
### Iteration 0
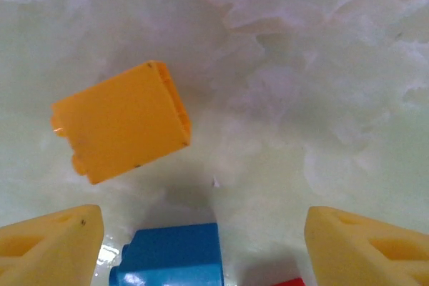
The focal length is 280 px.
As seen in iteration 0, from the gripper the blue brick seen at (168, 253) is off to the left.

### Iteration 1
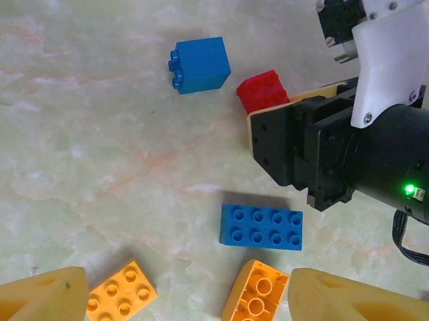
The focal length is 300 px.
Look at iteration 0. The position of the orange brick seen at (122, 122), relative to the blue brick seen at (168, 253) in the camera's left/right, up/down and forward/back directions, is 1.6 centimetres to the left, 5.1 centimetres up and 0.5 centimetres back.
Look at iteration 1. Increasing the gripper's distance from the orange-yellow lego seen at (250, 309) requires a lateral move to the left.
